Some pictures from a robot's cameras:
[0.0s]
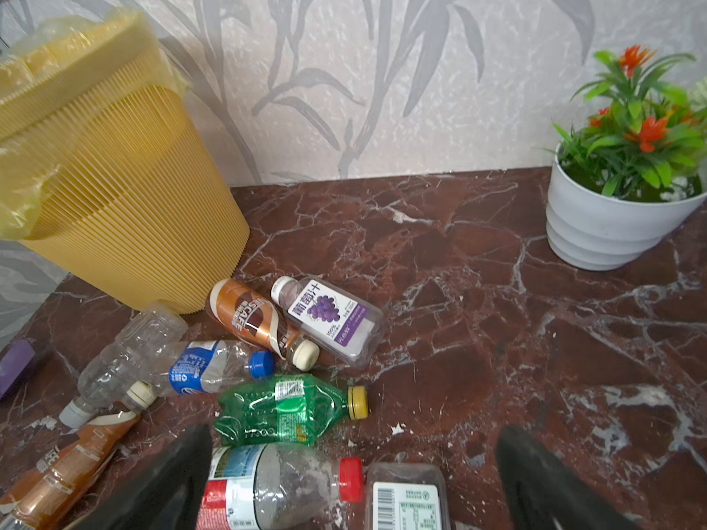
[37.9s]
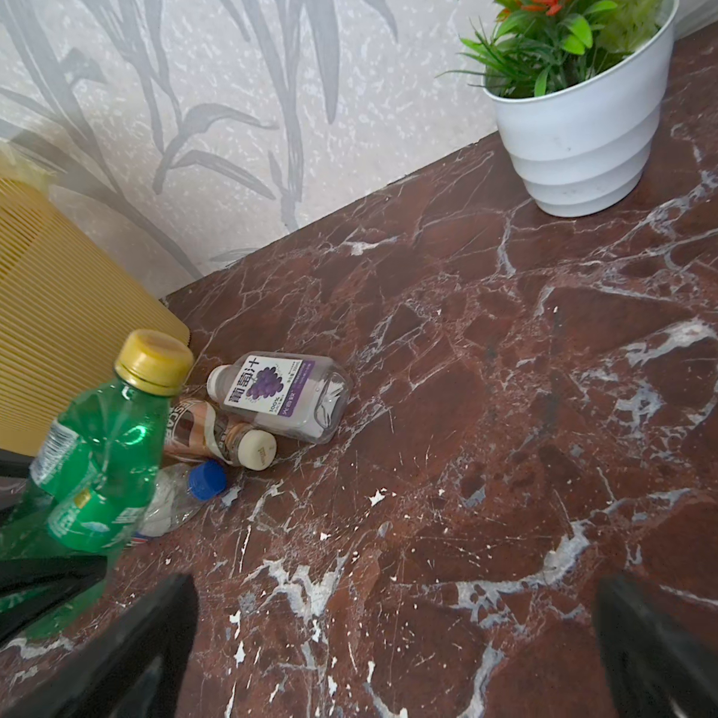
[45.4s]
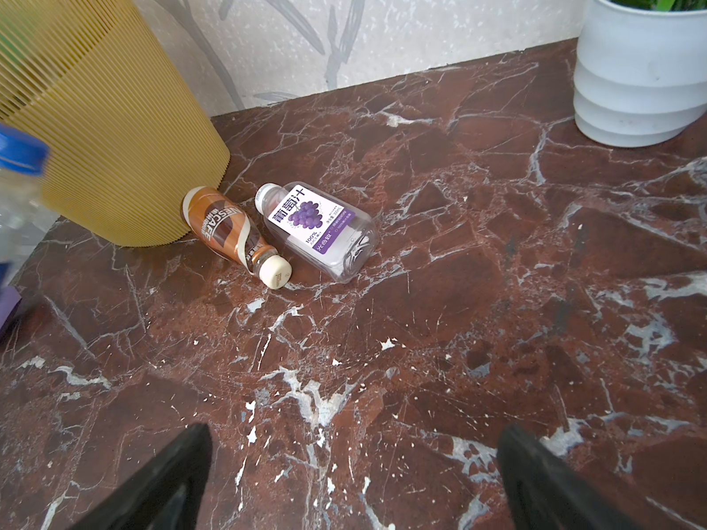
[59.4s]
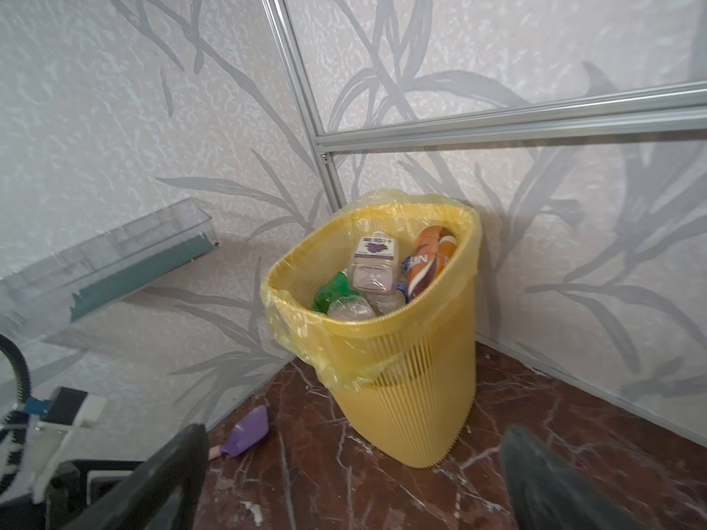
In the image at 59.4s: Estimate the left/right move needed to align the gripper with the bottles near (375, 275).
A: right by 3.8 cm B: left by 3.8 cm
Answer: A
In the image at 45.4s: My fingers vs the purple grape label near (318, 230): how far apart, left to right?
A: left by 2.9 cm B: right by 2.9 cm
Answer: A
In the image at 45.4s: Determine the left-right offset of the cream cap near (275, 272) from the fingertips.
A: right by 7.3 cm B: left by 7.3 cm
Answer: B
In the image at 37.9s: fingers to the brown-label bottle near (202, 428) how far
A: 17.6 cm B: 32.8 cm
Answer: B
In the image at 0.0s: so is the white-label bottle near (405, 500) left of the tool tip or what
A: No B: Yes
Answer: A
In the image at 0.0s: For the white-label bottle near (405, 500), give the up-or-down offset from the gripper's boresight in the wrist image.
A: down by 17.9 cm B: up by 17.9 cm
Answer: A
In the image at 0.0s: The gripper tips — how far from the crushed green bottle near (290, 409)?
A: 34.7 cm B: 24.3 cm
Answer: B
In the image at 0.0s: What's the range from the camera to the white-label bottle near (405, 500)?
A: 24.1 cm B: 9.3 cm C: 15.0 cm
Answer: A
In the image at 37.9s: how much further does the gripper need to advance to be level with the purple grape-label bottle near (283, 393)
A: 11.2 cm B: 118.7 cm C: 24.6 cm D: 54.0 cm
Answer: C
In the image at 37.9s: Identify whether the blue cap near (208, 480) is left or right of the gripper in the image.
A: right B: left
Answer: B
